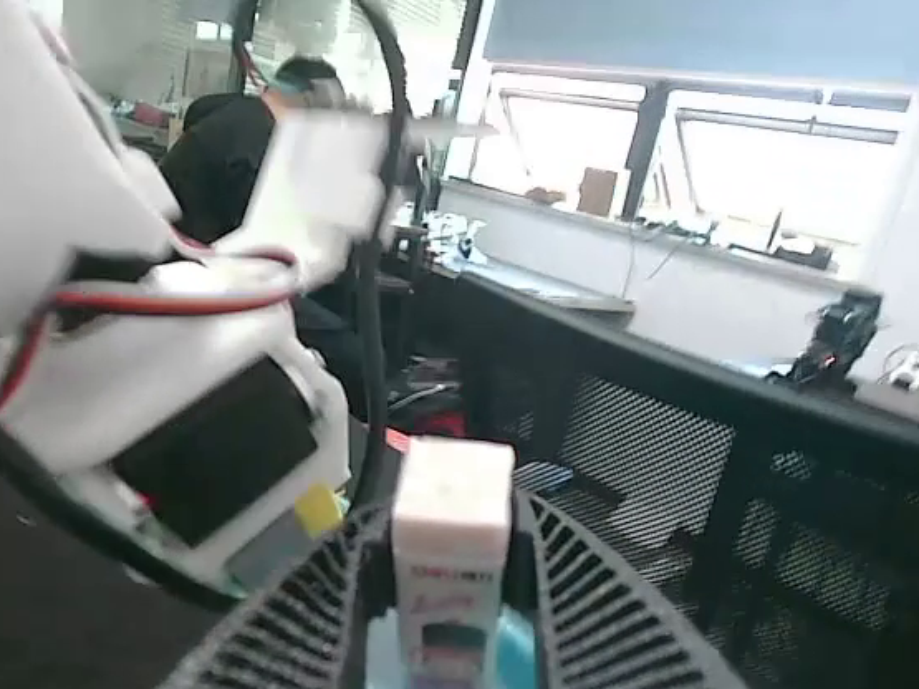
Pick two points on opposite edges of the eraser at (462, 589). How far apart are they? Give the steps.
Actual size ≈ 1.8 cm
Endpoints: (395, 582), (500, 593)
Apparent size = sqrt((500 - 395)^2 + (593 - 582)^2) = 106 px
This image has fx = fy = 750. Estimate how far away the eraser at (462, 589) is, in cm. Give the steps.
Distance from the camera = focal length * actual size / apparent size = 750 * 1.8 / 106 = 12.7 cm
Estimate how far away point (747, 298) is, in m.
2.461
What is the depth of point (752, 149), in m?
2.386
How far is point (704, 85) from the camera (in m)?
2.533
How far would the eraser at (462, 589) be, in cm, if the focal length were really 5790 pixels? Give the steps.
Distance from the camera = focal length * actual size / apparent size = 5790 * 1.8 / 106 = 98.3 cm
